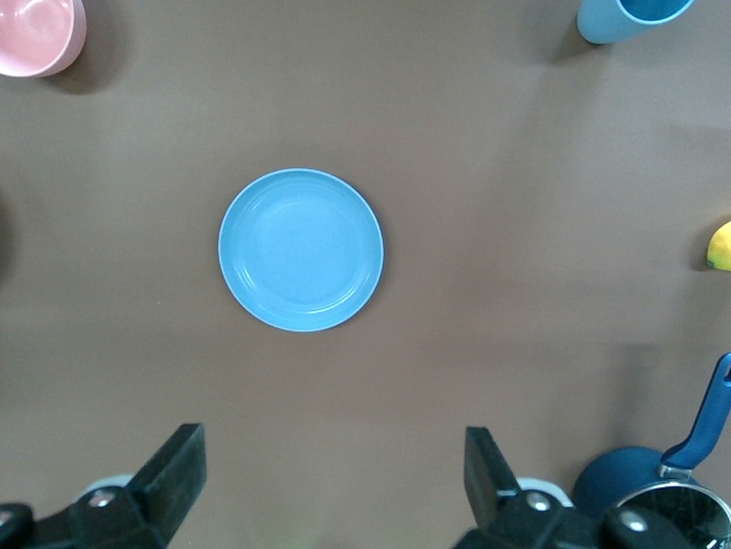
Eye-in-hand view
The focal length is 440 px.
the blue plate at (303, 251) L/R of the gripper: left
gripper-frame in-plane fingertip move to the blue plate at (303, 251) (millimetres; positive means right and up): [-67, 46]
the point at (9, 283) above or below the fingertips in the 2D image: above
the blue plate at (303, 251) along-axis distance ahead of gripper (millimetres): 397
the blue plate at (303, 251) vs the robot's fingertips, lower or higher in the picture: higher
